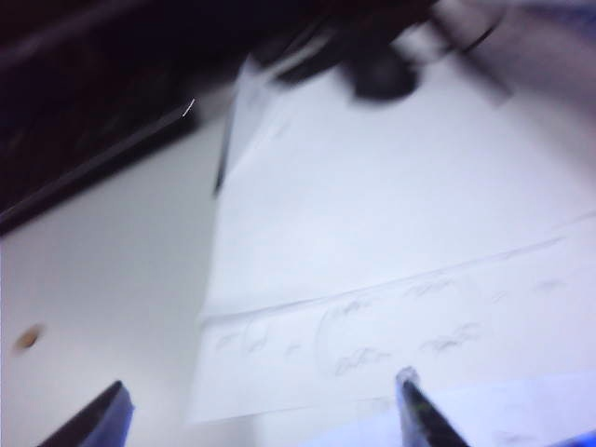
Input: Robot, how far are your fingertips from the blurred coin at [28, 338], in inches? Answer in JSON.
Output: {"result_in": 12.1}
